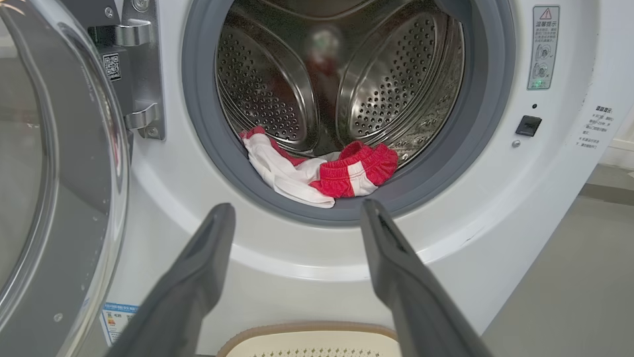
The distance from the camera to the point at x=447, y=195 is 0.389 meters.
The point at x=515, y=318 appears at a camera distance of 0.709 meters.
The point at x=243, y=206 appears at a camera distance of 0.378 meters.
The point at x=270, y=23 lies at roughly 0.543 meters from the camera.
